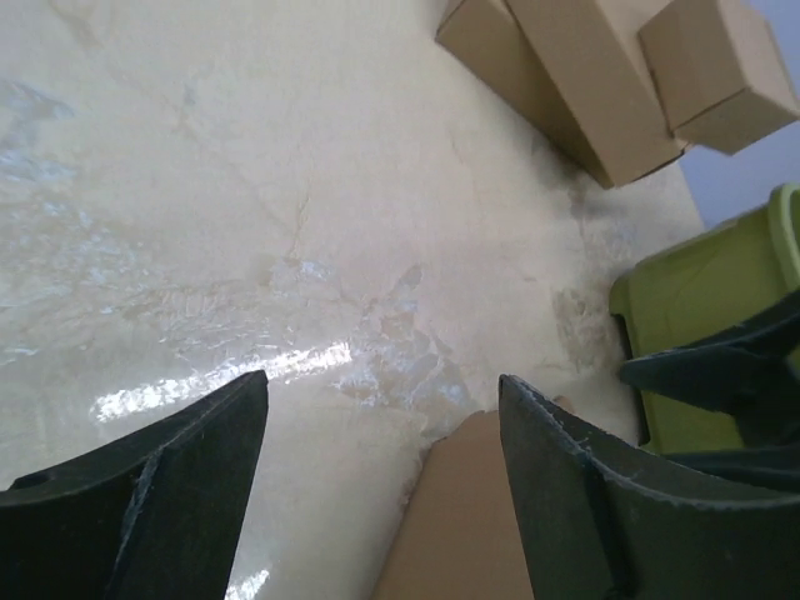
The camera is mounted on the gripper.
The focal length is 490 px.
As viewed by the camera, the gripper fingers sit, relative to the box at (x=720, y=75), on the left.
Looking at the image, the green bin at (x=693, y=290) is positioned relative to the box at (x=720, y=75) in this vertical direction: down.
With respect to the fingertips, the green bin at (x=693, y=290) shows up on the right side of the frame.
